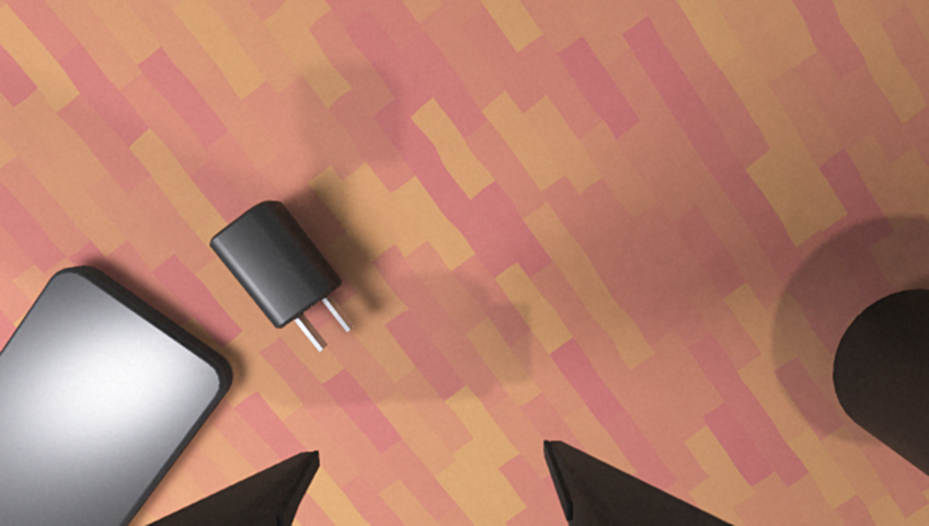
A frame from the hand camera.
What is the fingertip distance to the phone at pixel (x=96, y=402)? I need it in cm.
Around 13.8 centimeters, I'd say.

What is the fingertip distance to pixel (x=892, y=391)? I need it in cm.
Around 16.0 centimeters, I'd say.

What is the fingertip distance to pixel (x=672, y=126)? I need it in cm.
Around 14.4 centimeters, I'd say.

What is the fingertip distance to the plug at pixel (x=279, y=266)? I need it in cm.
Around 8.0 centimeters, I'd say.

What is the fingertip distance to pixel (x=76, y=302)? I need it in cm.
Around 14.6 centimeters, I'd say.

